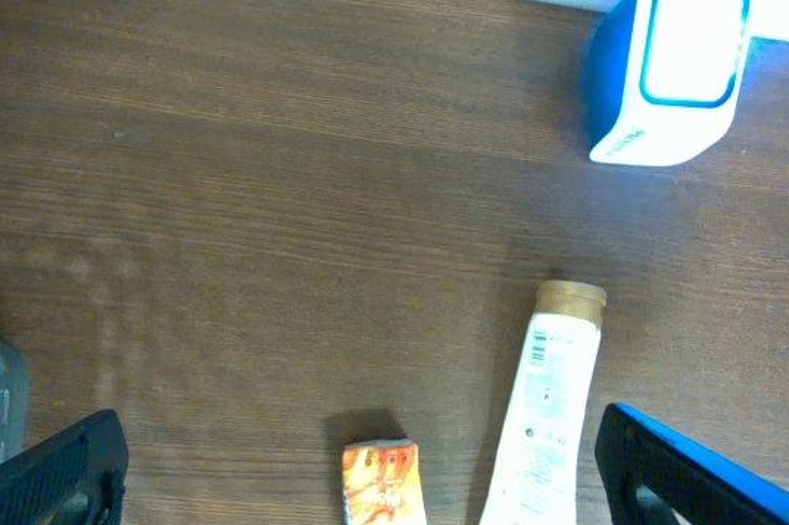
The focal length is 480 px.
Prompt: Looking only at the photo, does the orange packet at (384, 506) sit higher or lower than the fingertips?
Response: Lower

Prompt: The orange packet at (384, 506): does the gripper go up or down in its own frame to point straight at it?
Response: Down

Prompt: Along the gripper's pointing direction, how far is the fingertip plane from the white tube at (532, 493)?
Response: 6.4 in

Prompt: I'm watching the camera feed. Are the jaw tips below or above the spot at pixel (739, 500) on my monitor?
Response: Above

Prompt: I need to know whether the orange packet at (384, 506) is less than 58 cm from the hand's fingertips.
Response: Yes

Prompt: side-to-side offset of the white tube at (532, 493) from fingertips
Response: Right 4.7 in

